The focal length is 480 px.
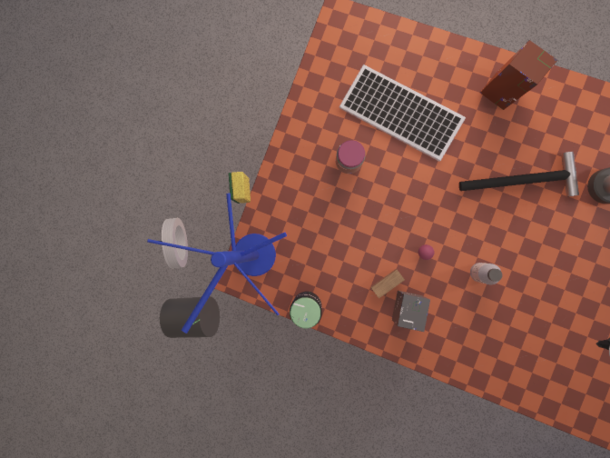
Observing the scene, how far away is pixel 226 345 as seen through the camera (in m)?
2.06

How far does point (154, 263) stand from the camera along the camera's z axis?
6.824ft

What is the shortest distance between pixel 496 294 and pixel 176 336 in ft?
2.66

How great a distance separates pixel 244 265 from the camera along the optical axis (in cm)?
128.2

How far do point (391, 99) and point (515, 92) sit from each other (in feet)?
0.95

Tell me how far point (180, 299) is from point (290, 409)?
46.39 inches

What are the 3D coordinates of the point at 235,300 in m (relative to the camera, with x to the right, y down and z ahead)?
(-0.304, 0.311, 2.062)

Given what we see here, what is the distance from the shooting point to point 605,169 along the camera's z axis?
1.24 metres

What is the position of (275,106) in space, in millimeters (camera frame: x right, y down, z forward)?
(-131, -535, 2087)

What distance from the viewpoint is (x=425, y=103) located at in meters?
1.28

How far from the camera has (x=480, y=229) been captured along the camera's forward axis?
4.198 ft

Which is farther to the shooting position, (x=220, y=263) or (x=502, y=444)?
(x=502, y=444)

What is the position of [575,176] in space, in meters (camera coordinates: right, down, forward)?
(0.672, -0.130, 1.253)

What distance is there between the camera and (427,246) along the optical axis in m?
1.25

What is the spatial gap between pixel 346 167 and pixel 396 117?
0.21m

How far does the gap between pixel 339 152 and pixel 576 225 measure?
632 mm

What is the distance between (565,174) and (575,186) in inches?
1.54

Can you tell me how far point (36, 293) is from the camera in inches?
82.40

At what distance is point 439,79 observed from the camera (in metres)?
1.30
